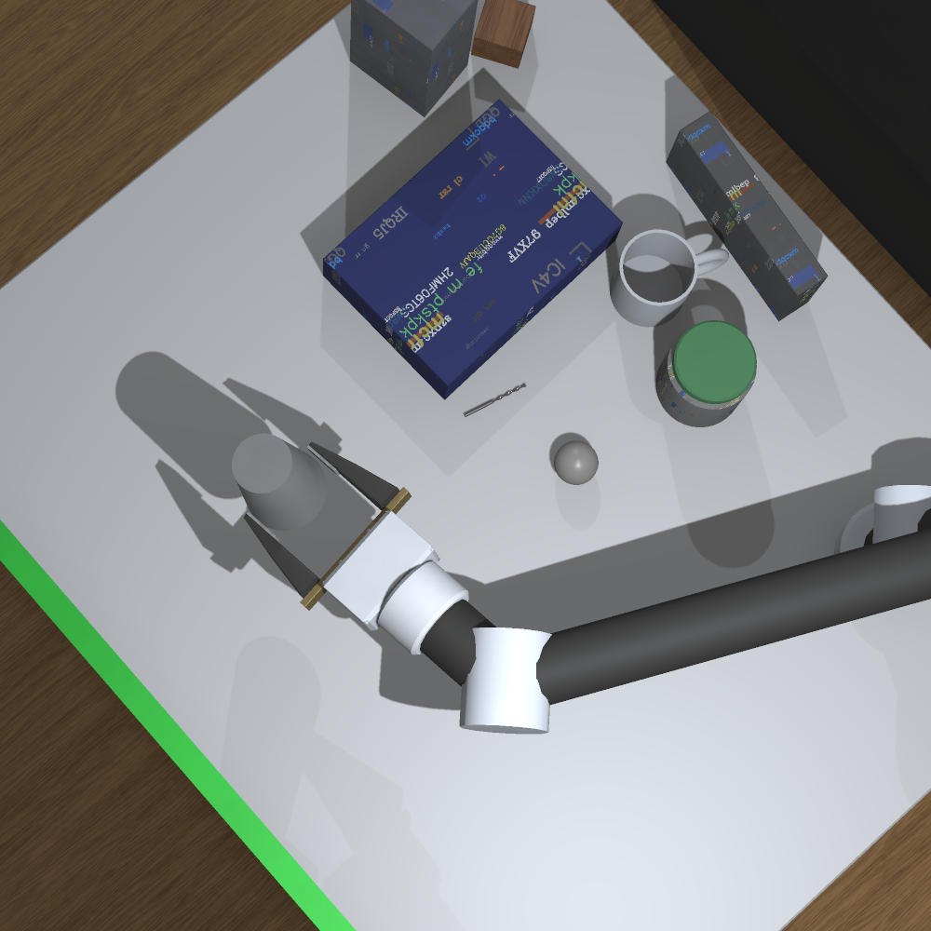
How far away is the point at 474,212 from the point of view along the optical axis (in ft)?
6.969

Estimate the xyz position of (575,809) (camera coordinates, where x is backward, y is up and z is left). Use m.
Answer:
(-2.087, -0.302, -0.097)

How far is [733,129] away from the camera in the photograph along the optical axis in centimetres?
310.3

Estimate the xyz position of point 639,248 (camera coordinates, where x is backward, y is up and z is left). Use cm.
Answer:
(-215.2, 19.7, -15.7)

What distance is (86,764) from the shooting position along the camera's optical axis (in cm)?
290.1

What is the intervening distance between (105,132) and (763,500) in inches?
49.30

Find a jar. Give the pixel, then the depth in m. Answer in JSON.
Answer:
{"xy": [706, 373], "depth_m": 2.062}

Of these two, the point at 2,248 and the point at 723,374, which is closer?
the point at 723,374

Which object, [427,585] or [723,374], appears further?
[723,374]

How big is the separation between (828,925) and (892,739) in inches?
34.02

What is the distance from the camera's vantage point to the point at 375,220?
211.8 cm

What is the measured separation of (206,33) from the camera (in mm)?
3087

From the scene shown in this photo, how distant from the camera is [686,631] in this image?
74.00 inches

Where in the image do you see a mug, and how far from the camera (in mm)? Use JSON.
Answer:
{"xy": [658, 276], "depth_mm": 2179}

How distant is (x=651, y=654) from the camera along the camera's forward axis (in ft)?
6.167

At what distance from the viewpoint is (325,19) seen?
3.100 meters

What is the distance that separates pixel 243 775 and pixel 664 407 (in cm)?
50.0

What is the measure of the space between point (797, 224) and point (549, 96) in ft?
0.851
